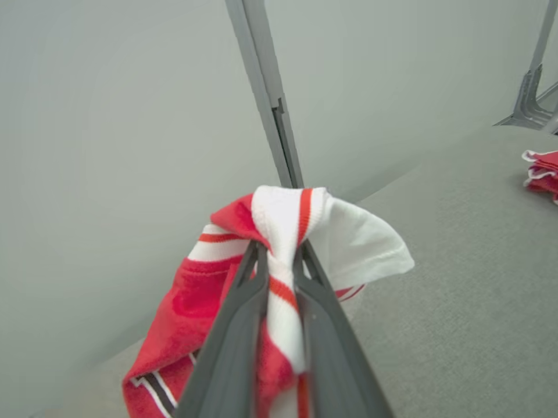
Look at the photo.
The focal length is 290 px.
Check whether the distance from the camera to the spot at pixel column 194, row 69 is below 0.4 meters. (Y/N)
N.
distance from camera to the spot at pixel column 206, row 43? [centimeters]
Approx. 49.4 centimeters.
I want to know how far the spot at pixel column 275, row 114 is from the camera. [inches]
Approx. 25.2 inches.
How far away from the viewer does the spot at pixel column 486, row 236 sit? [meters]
Approx. 0.386 meters.
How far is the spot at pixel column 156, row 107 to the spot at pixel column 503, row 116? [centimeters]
Approx. 122.9 centimeters.
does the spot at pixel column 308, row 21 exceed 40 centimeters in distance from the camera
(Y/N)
Y.
